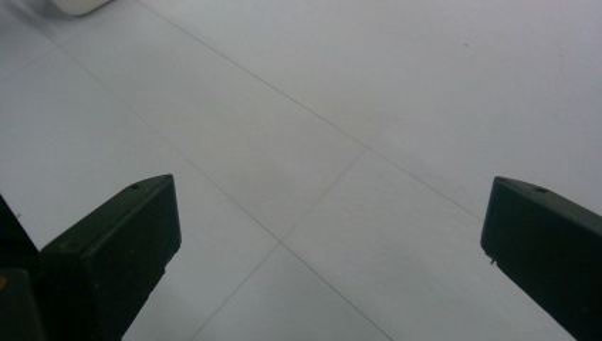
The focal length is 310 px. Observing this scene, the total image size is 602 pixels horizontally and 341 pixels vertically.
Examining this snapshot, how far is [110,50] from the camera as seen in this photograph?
0.30 metres

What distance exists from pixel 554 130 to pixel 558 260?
20.5 cm

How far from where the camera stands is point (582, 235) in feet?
0.21

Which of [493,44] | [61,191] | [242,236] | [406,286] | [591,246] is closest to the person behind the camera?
[591,246]

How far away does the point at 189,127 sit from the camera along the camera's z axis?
247mm

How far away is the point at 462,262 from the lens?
184mm

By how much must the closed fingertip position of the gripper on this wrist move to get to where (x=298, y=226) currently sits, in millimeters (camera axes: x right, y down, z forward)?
(-10, 30, 89)

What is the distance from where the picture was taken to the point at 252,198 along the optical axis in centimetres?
21.4

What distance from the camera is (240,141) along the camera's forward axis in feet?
0.78

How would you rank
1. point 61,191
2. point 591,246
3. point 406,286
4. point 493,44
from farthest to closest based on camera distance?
point 493,44 → point 61,191 → point 406,286 → point 591,246

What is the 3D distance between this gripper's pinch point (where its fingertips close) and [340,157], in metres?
0.12

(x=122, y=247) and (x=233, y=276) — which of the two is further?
(x=233, y=276)

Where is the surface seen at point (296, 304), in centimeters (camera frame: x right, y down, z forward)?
(-0.3, 7.8, 17.9)

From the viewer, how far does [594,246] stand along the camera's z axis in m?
0.06

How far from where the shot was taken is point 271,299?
182 mm

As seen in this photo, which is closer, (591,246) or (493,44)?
(591,246)

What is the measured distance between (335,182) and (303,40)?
0.15 m

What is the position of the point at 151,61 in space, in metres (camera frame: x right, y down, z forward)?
(-0.140, -0.101, 0.288)

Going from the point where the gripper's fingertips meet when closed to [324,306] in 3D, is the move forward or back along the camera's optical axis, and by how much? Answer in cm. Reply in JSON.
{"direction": "forward", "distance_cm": 6.5}

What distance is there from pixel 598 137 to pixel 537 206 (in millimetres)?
213

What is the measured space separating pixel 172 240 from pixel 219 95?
0.647 ft

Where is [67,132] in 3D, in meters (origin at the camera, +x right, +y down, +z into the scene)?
(-0.193, -0.031, 0.253)

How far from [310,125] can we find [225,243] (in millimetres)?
107

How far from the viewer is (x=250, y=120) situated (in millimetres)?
247

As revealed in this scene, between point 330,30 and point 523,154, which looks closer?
point 523,154

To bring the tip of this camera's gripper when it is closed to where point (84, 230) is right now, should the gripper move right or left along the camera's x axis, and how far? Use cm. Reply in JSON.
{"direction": "left", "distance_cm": 5.2}

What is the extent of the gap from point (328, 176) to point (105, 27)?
286mm
